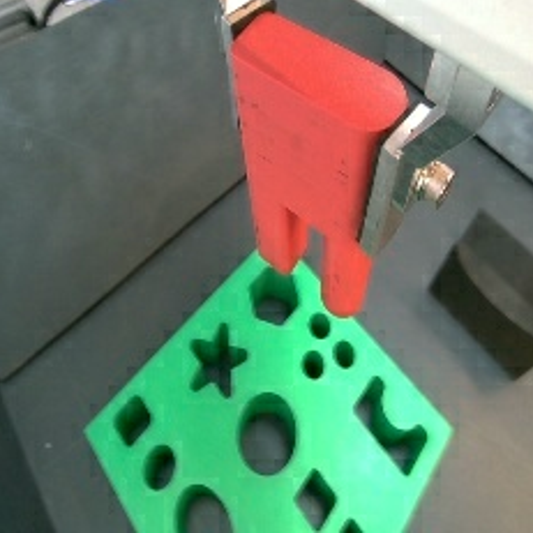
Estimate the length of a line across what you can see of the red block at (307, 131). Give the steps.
Physical size: about 10.1 cm
Edges: (277, 268), (327, 43)
Size in the image = sqrt((327 - 277)^2 + (268 - 43)^2) = 230 px
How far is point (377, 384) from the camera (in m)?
0.352
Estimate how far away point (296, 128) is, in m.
0.133
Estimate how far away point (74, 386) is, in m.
0.370
